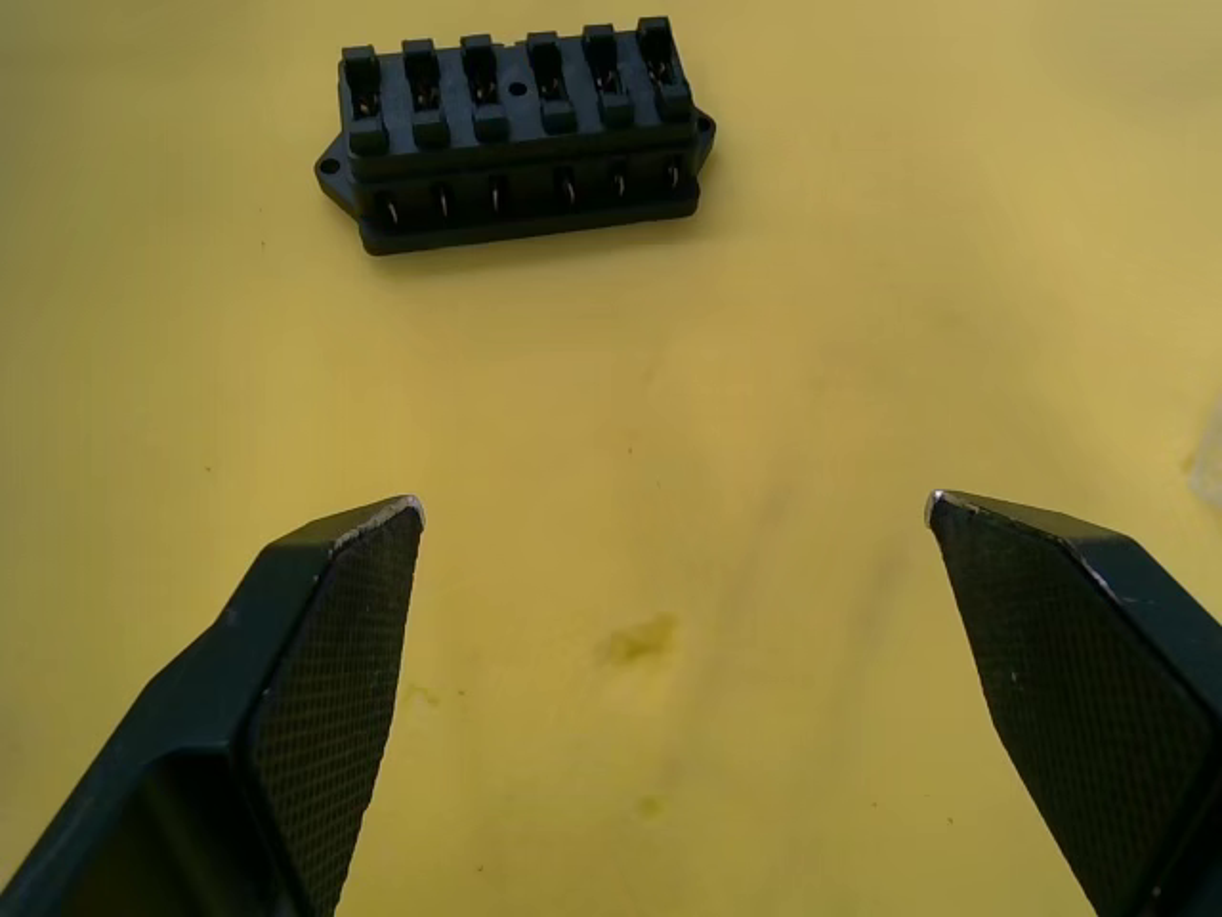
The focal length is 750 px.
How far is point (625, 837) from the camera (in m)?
0.15
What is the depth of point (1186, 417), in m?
0.20
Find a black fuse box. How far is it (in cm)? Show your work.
Position in the image: (478, 142)
Edge pixels: (321, 156), (697, 110)
Size in the image = sqrt((697 - 321)^2 + (156 - 110)^2) = 379 px
Actual size ≈ 10.4 cm
Distance = focal length * actual size / size in the image = 750 * 10.4 / 379 = 20.6 cm
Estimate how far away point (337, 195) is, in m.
0.20
